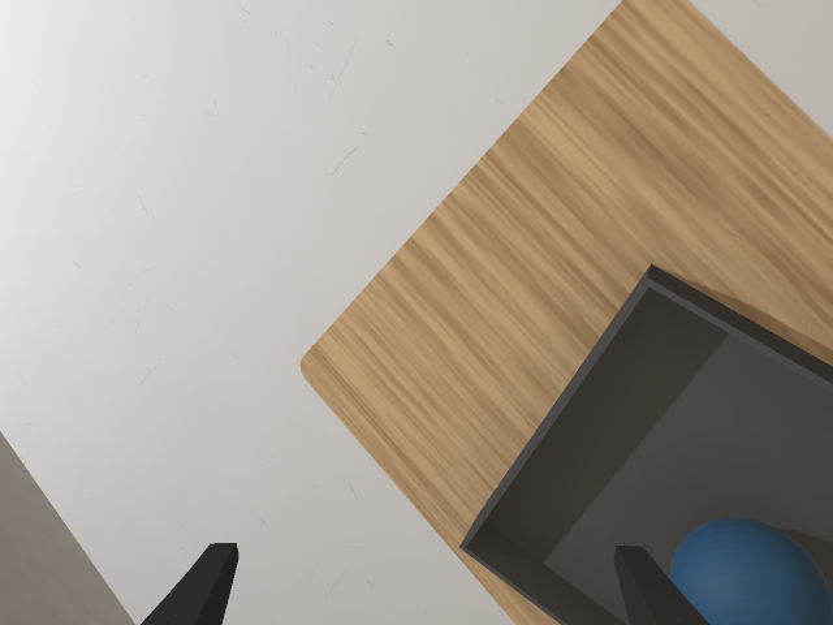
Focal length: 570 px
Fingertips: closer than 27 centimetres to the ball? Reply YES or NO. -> YES
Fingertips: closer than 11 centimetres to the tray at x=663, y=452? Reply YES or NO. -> NO
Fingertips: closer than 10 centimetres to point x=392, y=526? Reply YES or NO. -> NO
